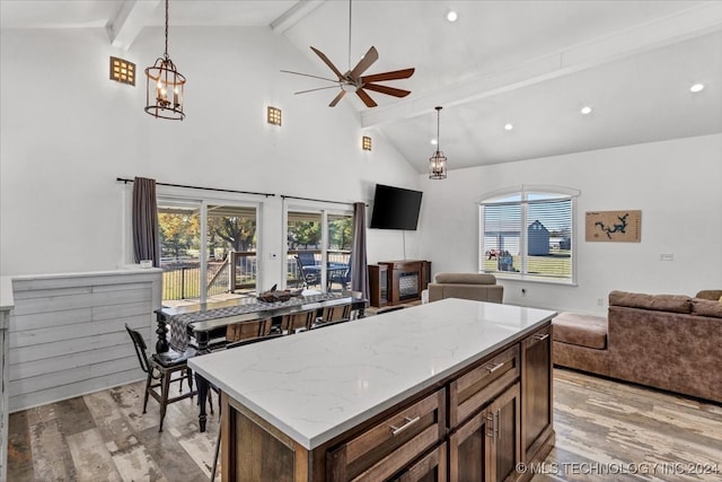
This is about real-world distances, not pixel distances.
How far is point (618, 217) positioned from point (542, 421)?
538 cm

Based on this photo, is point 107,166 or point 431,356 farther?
point 107,166

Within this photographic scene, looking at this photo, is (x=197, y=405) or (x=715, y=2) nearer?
(x=197, y=405)

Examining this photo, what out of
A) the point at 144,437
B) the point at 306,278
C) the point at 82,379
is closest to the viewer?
the point at 144,437

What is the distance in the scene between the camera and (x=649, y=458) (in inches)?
97.7

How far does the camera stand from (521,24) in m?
4.66

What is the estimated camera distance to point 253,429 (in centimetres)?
125

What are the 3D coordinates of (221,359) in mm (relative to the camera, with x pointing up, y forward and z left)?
(-513, 1592, 604)

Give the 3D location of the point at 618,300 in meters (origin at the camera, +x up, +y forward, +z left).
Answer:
(-0.59, 3.62, -2.54)

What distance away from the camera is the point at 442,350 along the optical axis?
1.68 m

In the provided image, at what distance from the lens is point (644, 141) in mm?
6086

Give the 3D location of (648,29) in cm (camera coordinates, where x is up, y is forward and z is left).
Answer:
(245, 426, -333)

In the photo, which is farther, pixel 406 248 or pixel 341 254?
pixel 406 248

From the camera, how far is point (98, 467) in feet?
7.84

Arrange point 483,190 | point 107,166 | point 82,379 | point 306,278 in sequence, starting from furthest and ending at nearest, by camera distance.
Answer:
point 483,190
point 306,278
point 107,166
point 82,379

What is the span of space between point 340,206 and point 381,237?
1.46 metres

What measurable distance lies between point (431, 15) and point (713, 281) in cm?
570

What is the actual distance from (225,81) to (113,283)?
3.23 metres

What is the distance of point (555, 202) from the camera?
716 centimetres

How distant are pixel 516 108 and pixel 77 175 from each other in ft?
20.8

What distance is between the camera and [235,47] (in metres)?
5.43

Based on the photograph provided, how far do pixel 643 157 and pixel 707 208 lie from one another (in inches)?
47.0

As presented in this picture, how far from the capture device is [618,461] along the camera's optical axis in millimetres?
2453
